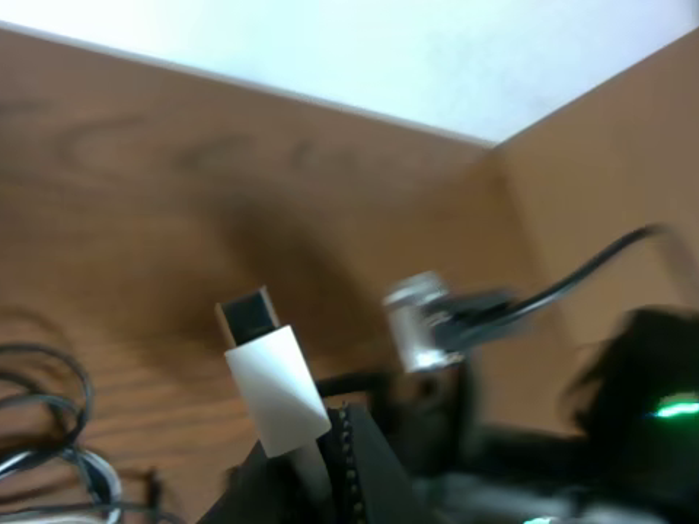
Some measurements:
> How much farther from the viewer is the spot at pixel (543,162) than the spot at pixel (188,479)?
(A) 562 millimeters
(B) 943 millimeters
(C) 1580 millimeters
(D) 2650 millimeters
A
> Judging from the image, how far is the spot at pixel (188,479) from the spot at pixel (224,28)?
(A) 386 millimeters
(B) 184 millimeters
A
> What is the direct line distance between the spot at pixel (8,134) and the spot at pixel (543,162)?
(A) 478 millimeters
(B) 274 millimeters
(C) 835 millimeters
C
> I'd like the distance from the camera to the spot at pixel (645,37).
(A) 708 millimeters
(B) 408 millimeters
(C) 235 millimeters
A
